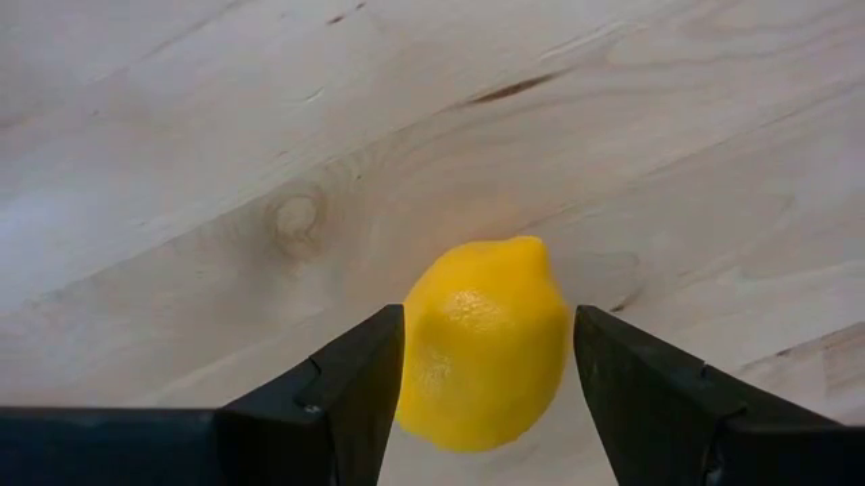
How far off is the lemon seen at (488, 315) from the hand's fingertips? 0.006 m
